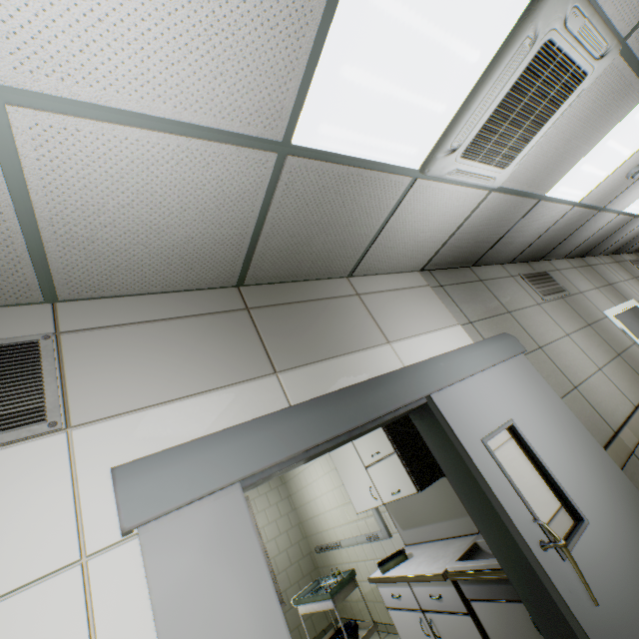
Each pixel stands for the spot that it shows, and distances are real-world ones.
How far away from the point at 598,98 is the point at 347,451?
3879mm

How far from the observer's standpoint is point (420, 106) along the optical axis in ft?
5.47

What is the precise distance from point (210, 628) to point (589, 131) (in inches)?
156

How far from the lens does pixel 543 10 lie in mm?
1490

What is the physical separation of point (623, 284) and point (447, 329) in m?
6.04

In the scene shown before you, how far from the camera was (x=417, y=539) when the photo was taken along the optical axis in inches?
144

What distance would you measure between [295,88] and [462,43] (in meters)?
0.85

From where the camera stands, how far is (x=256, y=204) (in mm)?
1702

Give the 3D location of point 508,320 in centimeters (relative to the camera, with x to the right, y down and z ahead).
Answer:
(208, 2, 352)

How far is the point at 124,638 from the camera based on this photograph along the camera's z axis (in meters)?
1.08

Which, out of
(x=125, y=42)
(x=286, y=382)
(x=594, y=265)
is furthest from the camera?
(x=594, y=265)

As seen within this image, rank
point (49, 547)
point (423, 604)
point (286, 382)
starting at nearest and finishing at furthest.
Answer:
1. point (49, 547)
2. point (286, 382)
3. point (423, 604)

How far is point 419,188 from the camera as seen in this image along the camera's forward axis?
222 cm

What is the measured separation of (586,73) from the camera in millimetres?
1949

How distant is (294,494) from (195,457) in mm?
5490

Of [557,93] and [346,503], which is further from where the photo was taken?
[346,503]

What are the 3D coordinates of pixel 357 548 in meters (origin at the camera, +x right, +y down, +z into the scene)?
(0.56, 3.33, 4.64)

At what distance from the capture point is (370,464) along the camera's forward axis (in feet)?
11.6

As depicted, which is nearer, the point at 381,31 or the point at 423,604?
the point at 381,31

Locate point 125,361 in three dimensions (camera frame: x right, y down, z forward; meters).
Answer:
(-0.98, 0.21, 1.62)

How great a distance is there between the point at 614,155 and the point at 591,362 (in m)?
2.22

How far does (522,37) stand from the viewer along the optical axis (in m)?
1.56

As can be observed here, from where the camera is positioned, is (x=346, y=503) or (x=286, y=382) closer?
(x=286, y=382)
